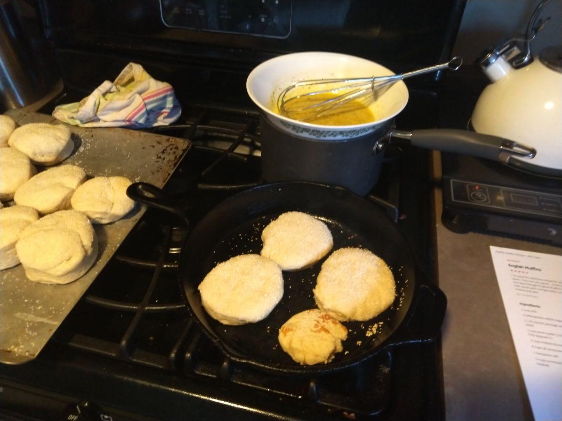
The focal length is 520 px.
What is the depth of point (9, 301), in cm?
60.3
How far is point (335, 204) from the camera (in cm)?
69.4
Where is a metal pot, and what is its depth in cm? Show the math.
Position in the image: (347, 142)
Edges: (250, 97), (531, 158)
Size in pixels = sqrt((531 - 250)^2 + (158 - 97)^2) = 288 px
Physical size ≈ 35.9 cm
Distance = focal length * physical size / size in pixels = 520 * 35.9 / 288 = 64.8 cm
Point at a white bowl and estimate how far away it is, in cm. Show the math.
Position in the image: (319, 69)
Edges: (246, 82), (407, 101)
Size in pixels = sqrt((407 - 246)^2 + (101 - 82)^2) = 162 px
Physical size ≈ 21.8 cm
Distance = focal length * physical size / size in pixels = 520 * 21.8 / 162 = 70.0 cm
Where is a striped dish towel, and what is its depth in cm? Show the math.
Position in the image: (124, 103)
Edges: (52, 113), (175, 96)
Size in pixels = sqrt((175 - 52)^2 + (113 - 96)^2) = 124 px
Physical size ≈ 19.1 cm
Distance = focal length * physical size / size in pixels = 520 * 19.1 / 124 = 80.1 cm
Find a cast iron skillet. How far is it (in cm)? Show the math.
Position in the image: (298, 294)
Edges: (127, 193), (444, 312)
Size in pixels = sqrt((444 - 127)^2 + (312 - 193)^2) = 339 px
Physical size ≈ 41.8 cm
Distance = focal length * physical size / size in pixels = 520 * 41.8 / 339 = 64.1 cm
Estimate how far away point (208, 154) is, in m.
0.798
